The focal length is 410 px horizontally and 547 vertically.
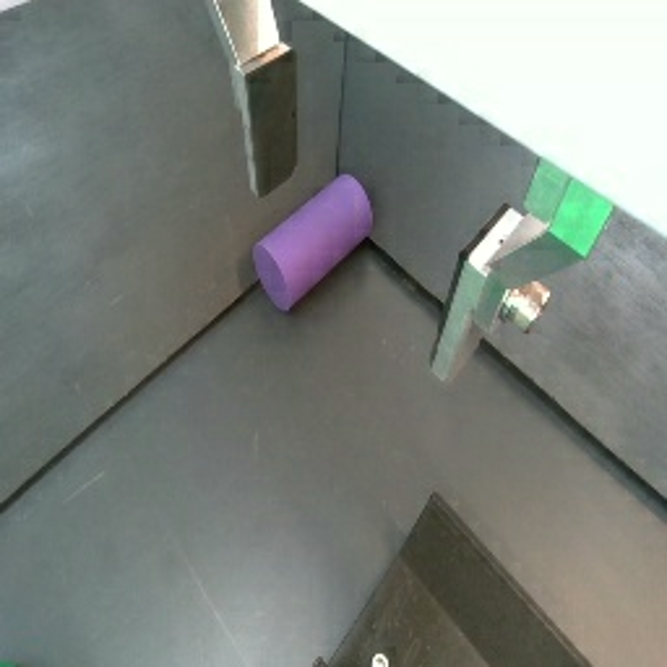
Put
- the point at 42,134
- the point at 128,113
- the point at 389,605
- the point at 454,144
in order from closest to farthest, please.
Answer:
the point at 389,605 → the point at 42,134 → the point at 128,113 → the point at 454,144

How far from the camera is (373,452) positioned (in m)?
0.30

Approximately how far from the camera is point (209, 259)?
344 mm

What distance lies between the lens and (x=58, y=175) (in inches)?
11.27

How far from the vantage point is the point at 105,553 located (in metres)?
0.27

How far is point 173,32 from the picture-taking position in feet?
1.05

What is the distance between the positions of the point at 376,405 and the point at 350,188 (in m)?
0.15

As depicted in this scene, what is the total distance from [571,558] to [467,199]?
21.5 cm

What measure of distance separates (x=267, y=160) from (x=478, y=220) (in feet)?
0.77

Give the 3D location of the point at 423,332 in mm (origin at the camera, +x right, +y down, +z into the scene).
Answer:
(84, -3, 351)

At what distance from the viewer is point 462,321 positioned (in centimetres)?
11.8

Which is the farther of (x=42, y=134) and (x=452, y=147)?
(x=452, y=147)

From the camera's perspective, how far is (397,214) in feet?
1.22

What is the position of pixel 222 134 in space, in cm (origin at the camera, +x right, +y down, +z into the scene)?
(-8.7, -12.8, 34.4)

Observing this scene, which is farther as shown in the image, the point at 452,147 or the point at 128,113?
the point at 452,147

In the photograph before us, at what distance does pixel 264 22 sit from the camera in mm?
140

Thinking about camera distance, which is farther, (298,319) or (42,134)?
(298,319)

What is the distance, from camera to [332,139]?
400 mm

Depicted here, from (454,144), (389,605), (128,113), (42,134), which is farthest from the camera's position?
(454,144)

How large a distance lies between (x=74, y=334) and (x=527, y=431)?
1.124 feet

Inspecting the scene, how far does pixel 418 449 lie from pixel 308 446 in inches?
3.20

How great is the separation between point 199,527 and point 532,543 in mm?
226

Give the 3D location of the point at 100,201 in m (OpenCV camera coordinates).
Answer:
(-0.167, -0.075, 0.300)
